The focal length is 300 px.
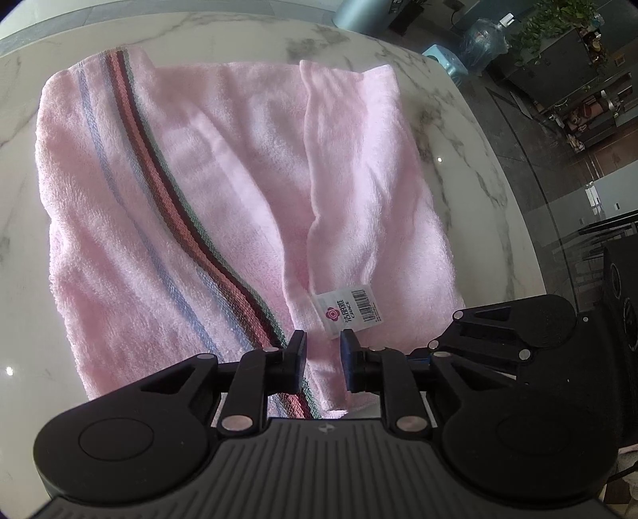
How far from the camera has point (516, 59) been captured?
4.549 feet

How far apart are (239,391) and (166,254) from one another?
0.350 ft

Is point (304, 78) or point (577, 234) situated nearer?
point (304, 78)

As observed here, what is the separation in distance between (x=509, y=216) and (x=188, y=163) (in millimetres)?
433

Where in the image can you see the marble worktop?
(24,100)

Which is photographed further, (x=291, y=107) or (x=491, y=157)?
(x=491, y=157)

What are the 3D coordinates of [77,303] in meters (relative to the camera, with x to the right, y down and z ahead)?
(-0.134, 0.019, 0.119)

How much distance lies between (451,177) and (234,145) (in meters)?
0.263

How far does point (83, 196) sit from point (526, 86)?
9.078 feet

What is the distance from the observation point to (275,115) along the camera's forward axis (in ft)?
0.702

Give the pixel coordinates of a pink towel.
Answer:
(239, 208)

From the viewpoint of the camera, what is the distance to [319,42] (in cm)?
27.0

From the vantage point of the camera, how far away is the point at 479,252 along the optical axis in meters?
0.325

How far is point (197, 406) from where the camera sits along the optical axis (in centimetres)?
6.8

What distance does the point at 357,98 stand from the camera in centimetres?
27.1

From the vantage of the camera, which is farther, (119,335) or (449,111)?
(449,111)

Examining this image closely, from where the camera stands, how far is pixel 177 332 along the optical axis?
5.58 inches

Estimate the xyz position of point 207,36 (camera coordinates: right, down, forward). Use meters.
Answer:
(-0.112, -0.221, 0.205)

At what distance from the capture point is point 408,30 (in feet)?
3.964
